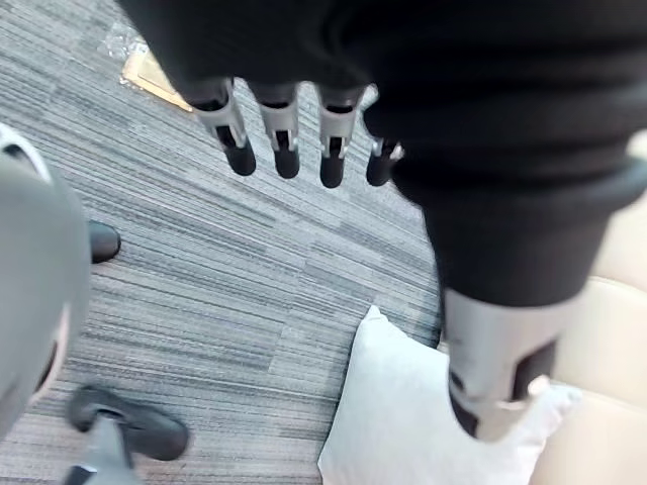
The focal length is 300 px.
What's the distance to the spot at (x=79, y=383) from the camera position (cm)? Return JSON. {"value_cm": 45.7}
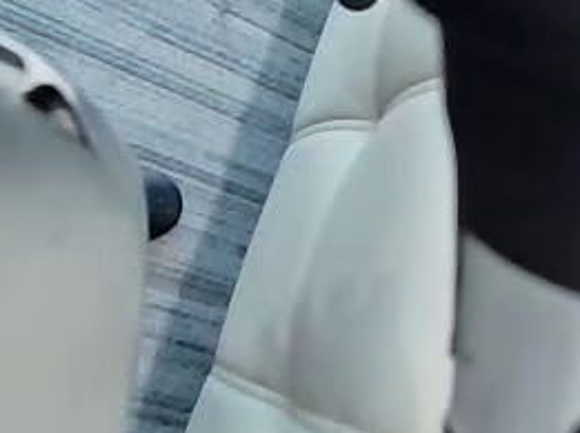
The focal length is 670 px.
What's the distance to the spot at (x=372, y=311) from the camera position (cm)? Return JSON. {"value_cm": 32.3}
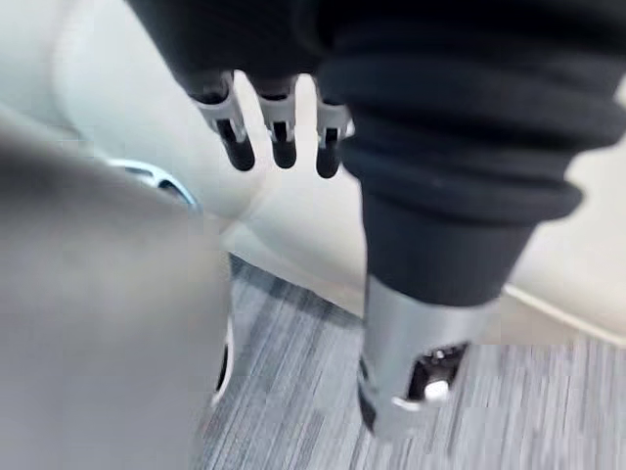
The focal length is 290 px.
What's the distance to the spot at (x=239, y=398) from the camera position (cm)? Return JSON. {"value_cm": 53.6}
